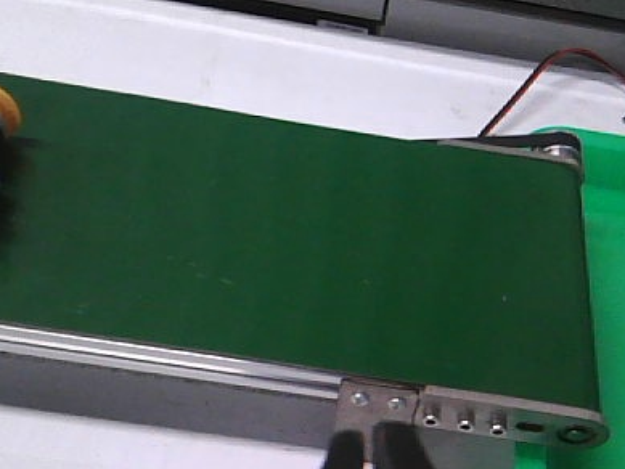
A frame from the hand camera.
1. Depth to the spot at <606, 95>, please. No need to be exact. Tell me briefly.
Around 56 centimetres.
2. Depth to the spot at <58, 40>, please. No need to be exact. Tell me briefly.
Around 55 centimetres.
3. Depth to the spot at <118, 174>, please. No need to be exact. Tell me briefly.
Around 38 centimetres.
